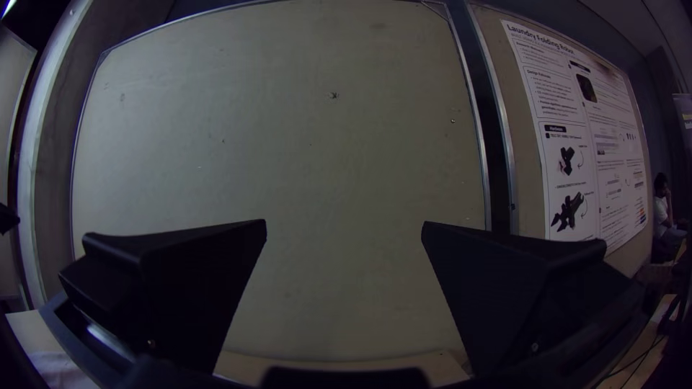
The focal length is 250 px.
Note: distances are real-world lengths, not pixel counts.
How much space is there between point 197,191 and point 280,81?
35.8 centimetres

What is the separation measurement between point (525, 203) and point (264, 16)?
94.8 centimetres

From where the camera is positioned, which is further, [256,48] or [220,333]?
[256,48]

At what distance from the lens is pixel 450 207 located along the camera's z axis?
1.799ft

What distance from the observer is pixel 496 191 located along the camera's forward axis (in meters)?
0.545

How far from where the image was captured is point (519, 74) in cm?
59.7

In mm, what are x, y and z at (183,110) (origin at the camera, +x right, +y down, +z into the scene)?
(-469, -157, 599)

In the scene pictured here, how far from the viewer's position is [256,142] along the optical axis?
57.9 centimetres

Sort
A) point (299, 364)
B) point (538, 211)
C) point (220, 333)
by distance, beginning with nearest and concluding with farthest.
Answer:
1. point (220, 333)
2. point (299, 364)
3. point (538, 211)

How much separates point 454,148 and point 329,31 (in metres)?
0.475

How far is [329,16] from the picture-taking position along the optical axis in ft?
2.164

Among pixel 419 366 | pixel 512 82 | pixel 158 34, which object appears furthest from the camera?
pixel 158 34

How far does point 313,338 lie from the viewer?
48.3 centimetres

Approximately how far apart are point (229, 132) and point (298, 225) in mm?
295

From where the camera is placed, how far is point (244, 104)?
0.600 meters

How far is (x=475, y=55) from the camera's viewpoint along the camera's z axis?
614 mm

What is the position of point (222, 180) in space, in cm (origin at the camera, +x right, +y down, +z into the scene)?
(-30.2, 4.0, 56.1)

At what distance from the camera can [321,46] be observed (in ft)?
2.082

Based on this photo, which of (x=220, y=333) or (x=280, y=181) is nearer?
(x=220, y=333)

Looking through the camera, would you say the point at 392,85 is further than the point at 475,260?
Yes

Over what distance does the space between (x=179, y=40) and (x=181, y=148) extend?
0.429 m

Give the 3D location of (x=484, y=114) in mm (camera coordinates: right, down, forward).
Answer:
(375, -135, 580)

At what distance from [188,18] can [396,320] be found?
1.183 meters
